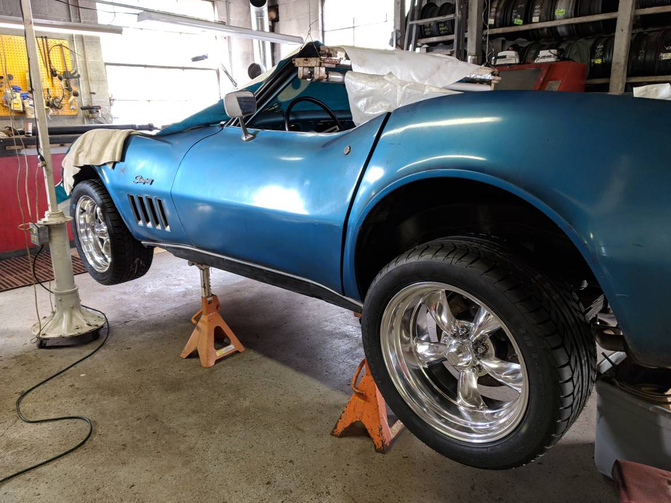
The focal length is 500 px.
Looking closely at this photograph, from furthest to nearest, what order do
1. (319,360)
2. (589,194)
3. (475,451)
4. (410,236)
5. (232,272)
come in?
(319,360) > (232,272) > (410,236) > (475,451) > (589,194)

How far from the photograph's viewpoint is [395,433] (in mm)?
2056

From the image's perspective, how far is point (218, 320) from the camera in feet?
9.29

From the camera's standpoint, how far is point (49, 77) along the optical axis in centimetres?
785

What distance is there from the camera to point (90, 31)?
499 cm

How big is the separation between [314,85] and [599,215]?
70.6 inches

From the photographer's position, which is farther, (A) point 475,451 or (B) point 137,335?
(B) point 137,335

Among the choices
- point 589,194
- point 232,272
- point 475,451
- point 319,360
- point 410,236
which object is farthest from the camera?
point 319,360

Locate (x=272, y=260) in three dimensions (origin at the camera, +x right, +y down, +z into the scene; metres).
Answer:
(-0.26, 0.04, 2.04)

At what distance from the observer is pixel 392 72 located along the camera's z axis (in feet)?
6.69

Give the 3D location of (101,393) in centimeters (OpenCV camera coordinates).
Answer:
(-115, 70, 245)

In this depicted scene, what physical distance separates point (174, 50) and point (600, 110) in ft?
33.9

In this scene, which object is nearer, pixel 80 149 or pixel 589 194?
pixel 589 194

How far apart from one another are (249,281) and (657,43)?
15.8ft

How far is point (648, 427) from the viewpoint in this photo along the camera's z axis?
1647 millimetres

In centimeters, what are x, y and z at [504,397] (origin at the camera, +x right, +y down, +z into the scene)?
(80, 70, 237)

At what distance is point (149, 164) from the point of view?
2.58 meters

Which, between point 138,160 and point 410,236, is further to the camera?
point 138,160

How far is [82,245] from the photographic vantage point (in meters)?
3.39

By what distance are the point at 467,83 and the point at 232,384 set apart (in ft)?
6.06

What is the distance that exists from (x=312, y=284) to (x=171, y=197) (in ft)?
3.06

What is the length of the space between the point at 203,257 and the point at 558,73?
15.1 ft

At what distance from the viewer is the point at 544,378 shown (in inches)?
49.8
